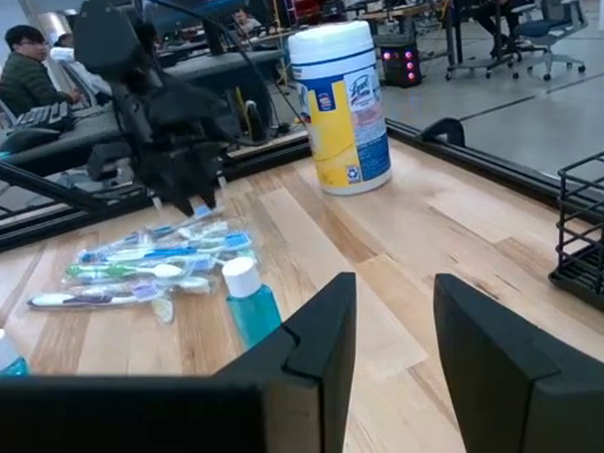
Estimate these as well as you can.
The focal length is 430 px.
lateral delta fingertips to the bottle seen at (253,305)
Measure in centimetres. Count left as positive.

+8

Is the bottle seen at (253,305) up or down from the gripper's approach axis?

down

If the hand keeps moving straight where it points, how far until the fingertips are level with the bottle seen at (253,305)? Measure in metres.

0.17

